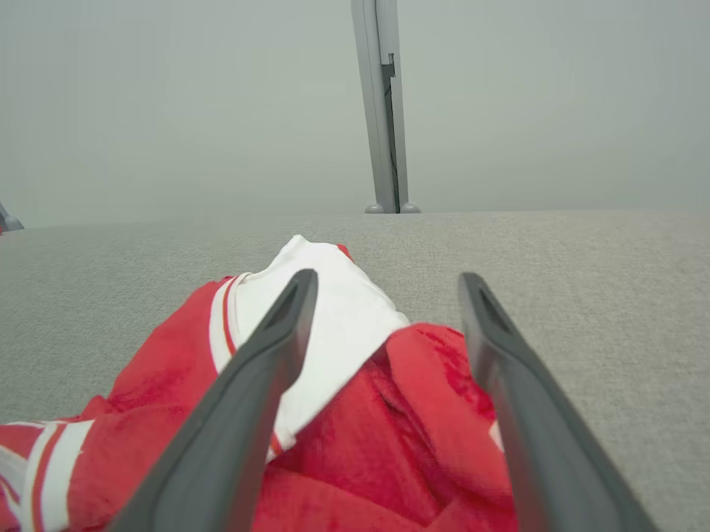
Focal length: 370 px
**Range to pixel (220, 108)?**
about 26.4 inches

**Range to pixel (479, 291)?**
about 3.8 inches

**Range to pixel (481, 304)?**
about 3.6 inches

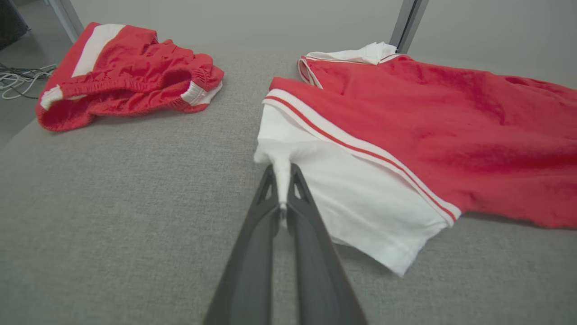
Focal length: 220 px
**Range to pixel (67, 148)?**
about 8.4 inches

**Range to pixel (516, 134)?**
about 7.8 inches

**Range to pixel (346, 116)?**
about 7.1 inches

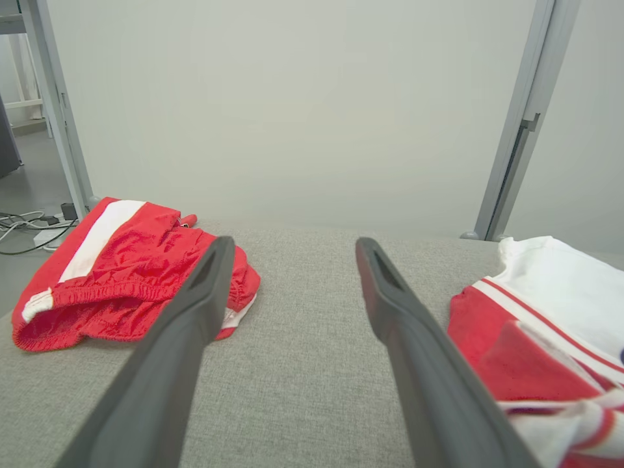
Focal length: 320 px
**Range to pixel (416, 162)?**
about 26.3 inches

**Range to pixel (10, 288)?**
about 35.7 inches

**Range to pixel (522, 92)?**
about 23.0 inches

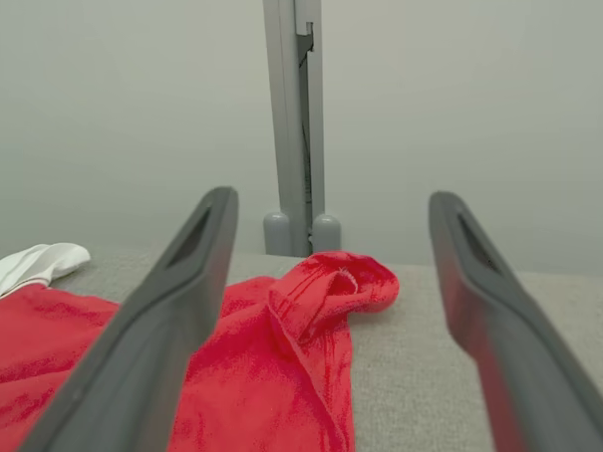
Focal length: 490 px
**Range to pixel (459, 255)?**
about 3.5 inches

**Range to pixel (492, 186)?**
about 23.2 inches

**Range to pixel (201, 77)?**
about 23.6 inches

